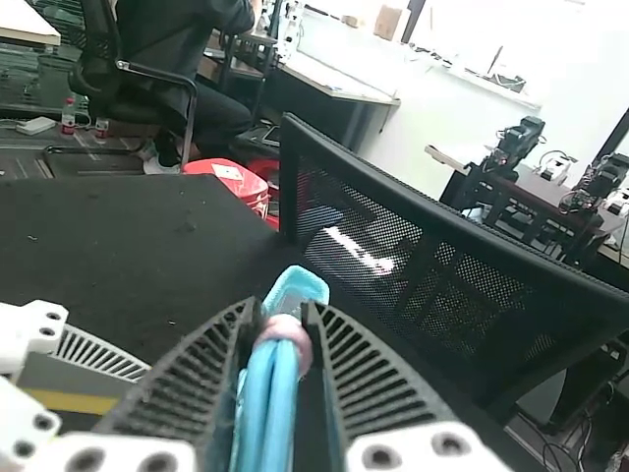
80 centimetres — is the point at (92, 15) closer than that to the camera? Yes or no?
No.

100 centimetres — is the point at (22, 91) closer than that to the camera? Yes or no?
No.

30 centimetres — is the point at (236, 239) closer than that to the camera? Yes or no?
No.

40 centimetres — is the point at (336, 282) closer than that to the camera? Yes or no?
No.

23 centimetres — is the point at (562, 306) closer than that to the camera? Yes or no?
No.

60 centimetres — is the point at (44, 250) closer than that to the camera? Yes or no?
Yes.

